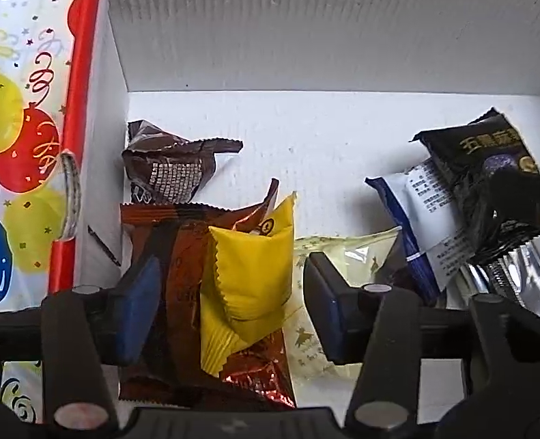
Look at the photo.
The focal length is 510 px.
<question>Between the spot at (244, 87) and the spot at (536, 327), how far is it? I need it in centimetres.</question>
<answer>22.6</answer>
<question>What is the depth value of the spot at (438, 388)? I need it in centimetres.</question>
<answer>24.3</answer>
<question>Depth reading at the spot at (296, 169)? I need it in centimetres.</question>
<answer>27.6</answer>
